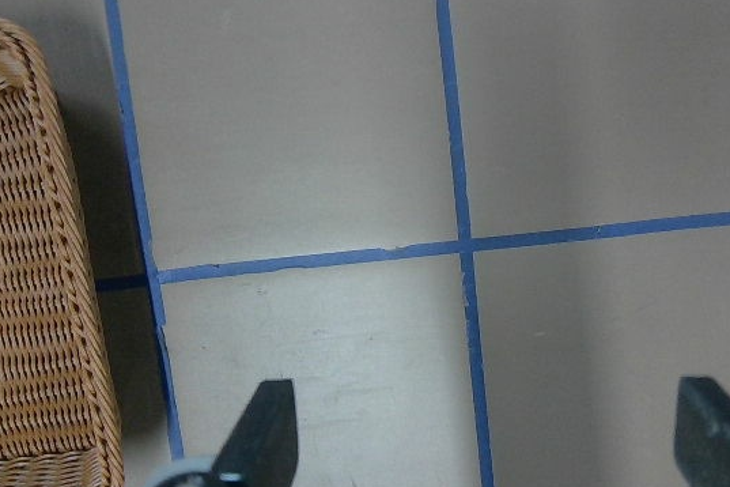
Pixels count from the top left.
Operator: Fingertips: closer than 30 in to the yellow basket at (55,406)? Reply YES or NO.
Robot: YES.
